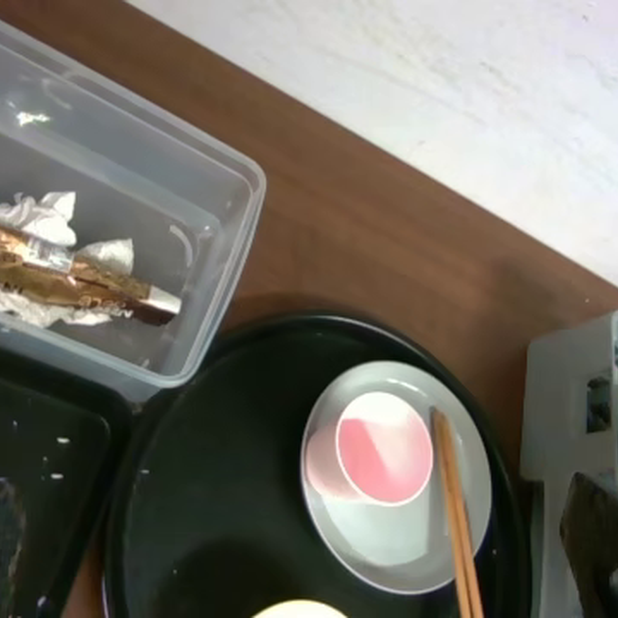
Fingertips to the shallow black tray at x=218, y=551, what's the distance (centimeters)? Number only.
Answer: 34.7
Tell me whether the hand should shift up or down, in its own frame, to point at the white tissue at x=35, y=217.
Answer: down
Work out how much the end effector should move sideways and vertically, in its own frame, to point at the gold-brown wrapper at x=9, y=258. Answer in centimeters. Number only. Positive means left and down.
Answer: (+19.1, +5.7)
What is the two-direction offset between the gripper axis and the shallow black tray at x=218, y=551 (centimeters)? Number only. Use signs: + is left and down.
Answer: (+5.9, +26.5)
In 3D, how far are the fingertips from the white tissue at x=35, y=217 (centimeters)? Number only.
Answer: 35.2
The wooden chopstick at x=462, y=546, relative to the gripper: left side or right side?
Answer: right
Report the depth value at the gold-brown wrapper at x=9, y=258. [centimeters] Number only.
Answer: 36.4
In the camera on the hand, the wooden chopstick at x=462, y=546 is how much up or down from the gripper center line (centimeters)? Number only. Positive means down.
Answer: +30.4
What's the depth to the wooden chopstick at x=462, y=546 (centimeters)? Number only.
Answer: 45.8
